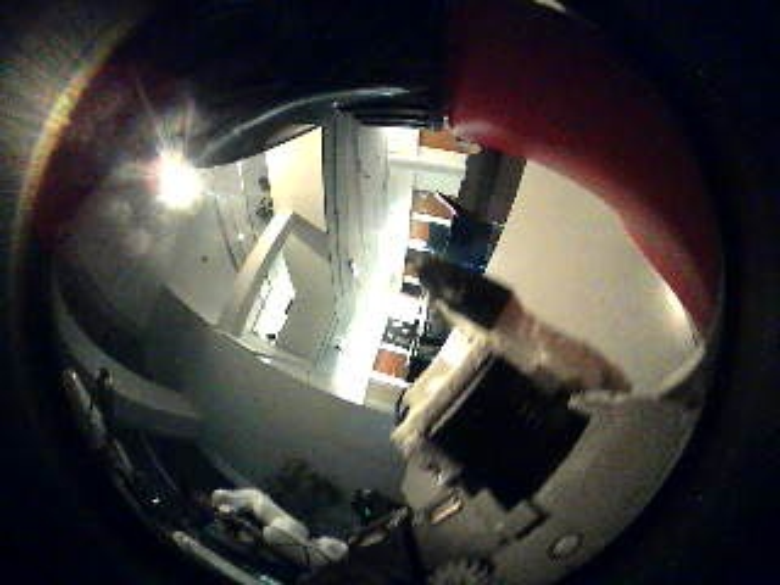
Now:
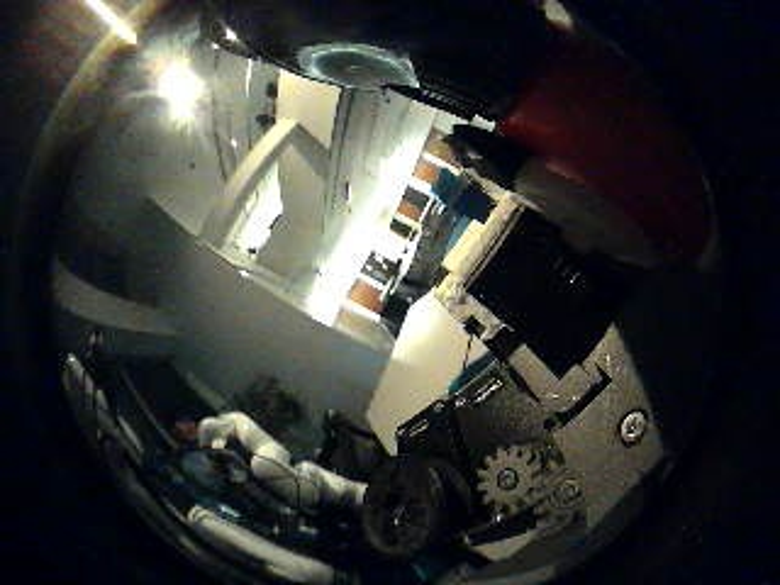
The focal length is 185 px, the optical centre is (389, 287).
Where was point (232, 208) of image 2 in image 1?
[247, 297]
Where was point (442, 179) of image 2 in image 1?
[433, 232]
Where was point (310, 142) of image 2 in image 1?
[308, 228]
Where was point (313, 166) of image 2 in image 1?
[315, 250]
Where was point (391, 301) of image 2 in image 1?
[416, 363]
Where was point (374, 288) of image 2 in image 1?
[397, 355]
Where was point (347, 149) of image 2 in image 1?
[343, 228]
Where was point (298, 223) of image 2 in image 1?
[312, 304]
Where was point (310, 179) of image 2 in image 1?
[315, 262]
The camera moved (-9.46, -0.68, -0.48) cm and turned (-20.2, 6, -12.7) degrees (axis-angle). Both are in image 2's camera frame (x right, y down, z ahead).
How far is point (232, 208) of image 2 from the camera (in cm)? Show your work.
Match in image 1: (247, 297)
Lens distortion: too large to triangulate
Depth: about 210.1 cm
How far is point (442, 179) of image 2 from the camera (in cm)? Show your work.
Match in image 1: (433, 232)
Lens distortion: too large to triangulate
Depth: about 250.1 cm
